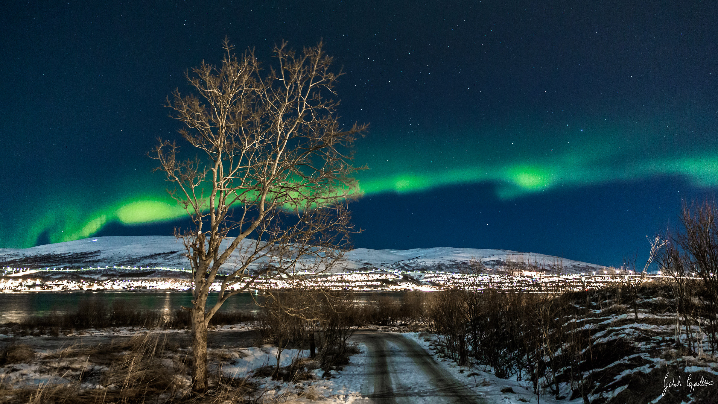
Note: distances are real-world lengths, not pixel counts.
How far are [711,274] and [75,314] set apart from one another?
52.8m

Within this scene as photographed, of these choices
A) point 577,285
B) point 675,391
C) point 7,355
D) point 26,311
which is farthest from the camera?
point 26,311

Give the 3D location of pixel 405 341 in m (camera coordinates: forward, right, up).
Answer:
(30.66, 4.02, -11.96)

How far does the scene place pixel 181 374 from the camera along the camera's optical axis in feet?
39.5

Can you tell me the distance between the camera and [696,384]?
7523mm

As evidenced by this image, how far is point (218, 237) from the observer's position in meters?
10.6

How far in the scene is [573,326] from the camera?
1130cm

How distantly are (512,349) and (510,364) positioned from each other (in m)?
1.05

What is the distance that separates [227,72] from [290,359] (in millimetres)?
15005

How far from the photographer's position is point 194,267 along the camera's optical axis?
34.7 ft

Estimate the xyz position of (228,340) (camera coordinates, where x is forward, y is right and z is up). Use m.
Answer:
(27.36, -10.03, -10.59)

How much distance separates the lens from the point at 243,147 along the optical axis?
38.0 ft

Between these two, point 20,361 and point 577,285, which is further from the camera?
point 577,285

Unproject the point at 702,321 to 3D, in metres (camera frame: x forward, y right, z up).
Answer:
(10.91, 10.51, -3.65)

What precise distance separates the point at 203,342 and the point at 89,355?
19.9 ft

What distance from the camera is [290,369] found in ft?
50.8

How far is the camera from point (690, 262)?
11.1 m

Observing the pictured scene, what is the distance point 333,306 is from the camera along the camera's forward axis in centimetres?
1686

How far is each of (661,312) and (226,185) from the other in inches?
666

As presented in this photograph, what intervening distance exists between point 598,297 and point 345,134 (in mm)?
18663

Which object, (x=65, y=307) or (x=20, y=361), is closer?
(x=20, y=361)

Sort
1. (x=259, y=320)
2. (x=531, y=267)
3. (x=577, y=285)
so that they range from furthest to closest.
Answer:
(x=259, y=320)
(x=577, y=285)
(x=531, y=267)
